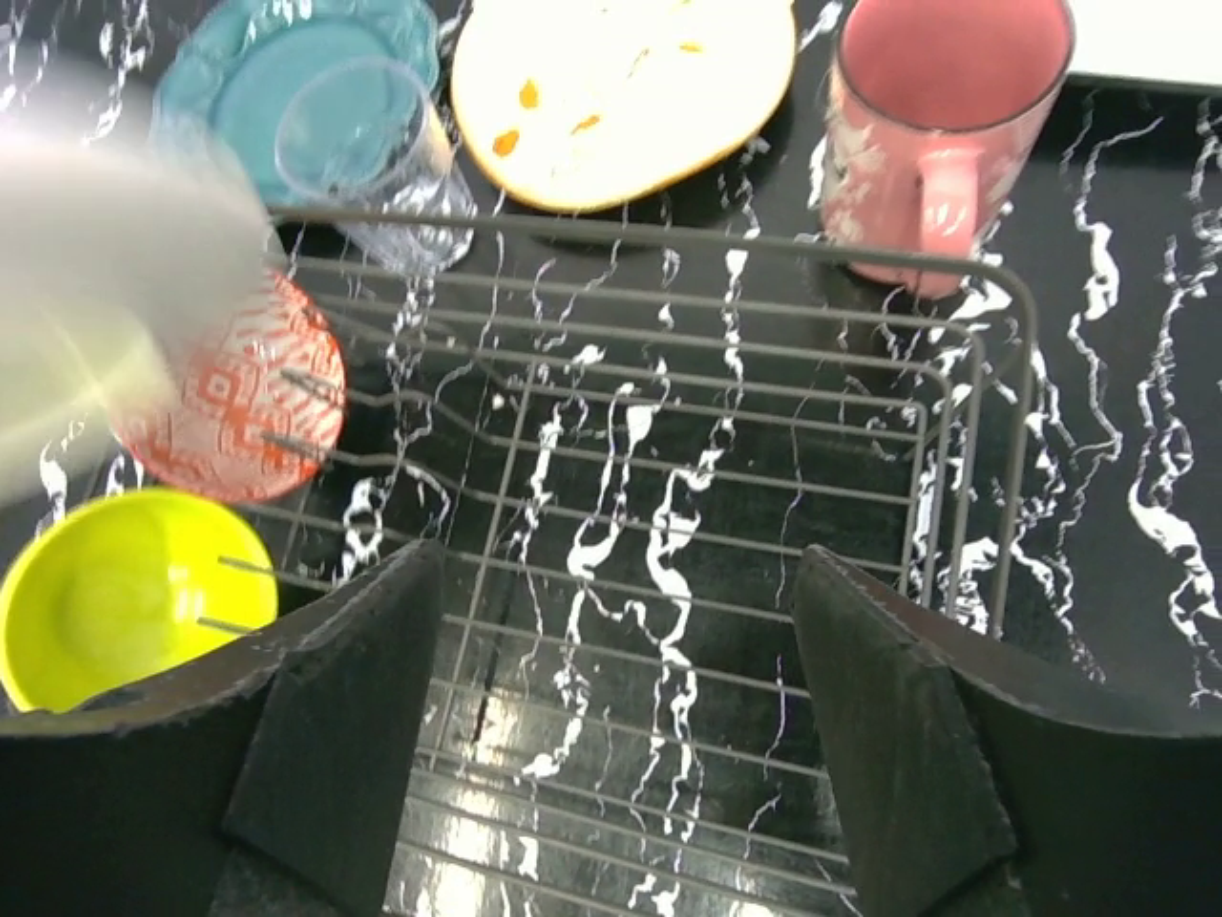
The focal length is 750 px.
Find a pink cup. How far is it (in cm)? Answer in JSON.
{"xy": [944, 86], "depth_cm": 32.8}
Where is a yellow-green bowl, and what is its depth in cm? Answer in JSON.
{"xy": [107, 597], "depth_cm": 33.2}
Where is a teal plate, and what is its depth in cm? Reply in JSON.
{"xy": [235, 75], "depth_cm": 51.0}
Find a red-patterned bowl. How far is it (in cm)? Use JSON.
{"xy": [205, 447], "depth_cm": 37.4}
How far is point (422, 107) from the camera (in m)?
0.39
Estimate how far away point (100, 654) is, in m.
0.33
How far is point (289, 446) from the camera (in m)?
0.39
